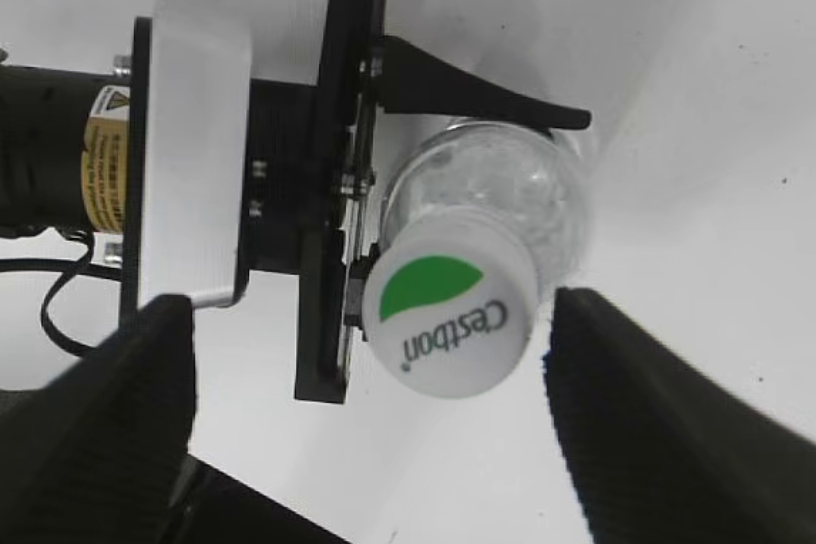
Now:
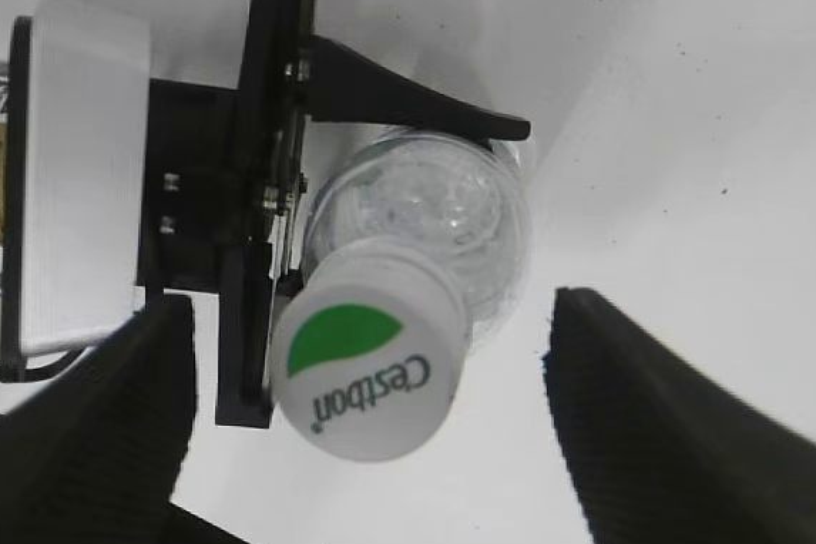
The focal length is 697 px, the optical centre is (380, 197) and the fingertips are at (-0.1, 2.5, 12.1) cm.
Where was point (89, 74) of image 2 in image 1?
[200, 67]
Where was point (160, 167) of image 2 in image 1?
[249, 156]
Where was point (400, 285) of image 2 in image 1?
[479, 241]
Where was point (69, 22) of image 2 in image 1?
[184, 20]
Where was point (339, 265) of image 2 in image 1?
[422, 225]
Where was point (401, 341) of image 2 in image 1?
[481, 288]
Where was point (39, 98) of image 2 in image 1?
[157, 88]
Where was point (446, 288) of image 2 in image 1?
[518, 247]
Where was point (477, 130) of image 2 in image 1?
[539, 120]
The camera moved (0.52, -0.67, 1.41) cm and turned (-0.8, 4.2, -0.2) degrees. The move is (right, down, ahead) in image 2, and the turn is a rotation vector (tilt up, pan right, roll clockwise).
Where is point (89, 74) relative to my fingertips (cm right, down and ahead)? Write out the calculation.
Same point in image 1: (200, 67)
Lens distortion: small
Corrected for the turn = (200, 67) rotated by (0.8, -4.2, 0.2) degrees = (144, 53)
Parallax in x = 144 - 89 = 55 px
Pixels from centre = 144 - 380 = -236 px
Depth = (focal length * move right - pixels from centre * move ahead) / parallax = (697 * 0.52 - (-236) * 1.41) / 55 = (362.44 - (-332.76)) / 55 = 695.2 / 55 = 12.6 cm
Right of the camera = (x - centre x) * depth / focal length = (89 - 380) * 12.6 / 697 = -5.3 cm
Down from the camera = (y - centre y) * depth / focal length = (74 - 197) * 12.6 / 697 = -2.2 cm
Offset = (right, down, depth) - fingertips = (-5.3, -2.2, 12.6) - (-0.1, 2.5, 12.1) = (-5.2, -4.7, 0.5) cm
Between the fingers? no
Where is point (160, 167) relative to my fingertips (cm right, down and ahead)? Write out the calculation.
Same point in image 1: (249, 156)
Lens distortion: small
Corrected for the turn = (249, 156) rotated by (0.8, -4.2, 0.2) degrees = (195, 145)
Parallax in x = 195 - 160 = 35 px
Pixels from centre = 195 - 380 = -185 px
Depth = (focal length * move right - pixels from centre * move ahead) / parallax = (697 * 0.52 - (-185) * 1.41) / 35 = (362.44 - (-260.85)) / 35 = 623.29 / 35 = 17.8 cm
Right of the camera = (x - centre x) * depth / focal length = (160 - 380) * 17.8 / 697 = -5.6 cm
Down from the camera = (y - centre y) * depth / focal length = (167 - 197) * 17.8 / 697 = -0.8 cm
Offset = (right, down, depth) - fingertips = (-5.6, -0.8, 17.8) - (-0.1, 2.5, 12.1) = (-5.5, -3.3, 5.7) cm
Between the fingers? no
